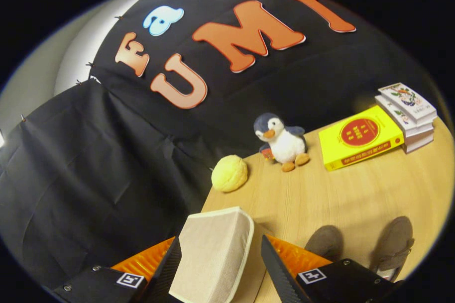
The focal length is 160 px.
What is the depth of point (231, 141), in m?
0.956
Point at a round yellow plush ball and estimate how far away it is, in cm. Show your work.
Position in the image: (229, 172)
Opposite edges: (211, 173), (248, 173)
Apparent size = 248 − 211 = 37 px
Physical size ≈ 15.1 cm
Distance from the camera = focal length × physical size / apparent size = 160 × 15.1 / 37 = 65.3 cm
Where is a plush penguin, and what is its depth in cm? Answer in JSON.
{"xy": [283, 140], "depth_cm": 51.0}
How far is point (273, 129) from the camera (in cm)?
49.1
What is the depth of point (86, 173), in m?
0.699
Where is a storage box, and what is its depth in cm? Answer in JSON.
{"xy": [215, 258], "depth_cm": 26.4}
